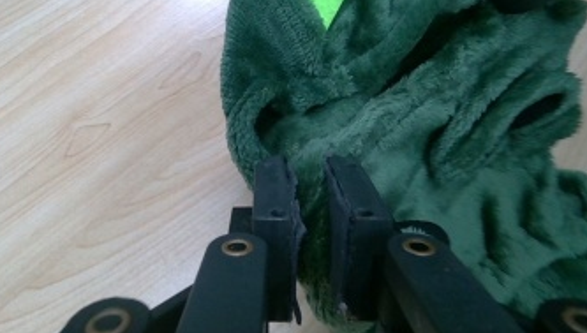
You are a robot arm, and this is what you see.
* **which nearer pixel (152, 231) or pixel (111, 101):** pixel (152, 231)
* **which nearer the fleece at (459, 113) or pixel (362, 7):** pixel (362, 7)
* **which nearer pixel (492, 229) or pixel (432, 41):** pixel (432, 41)
* **which nearer pixel (503, 96) or pixel (113, 189):** pixel (503, 96)
* **3D distance between pixel (432, 41) and the fleece at (459, 113) (centimeters):** 2.9
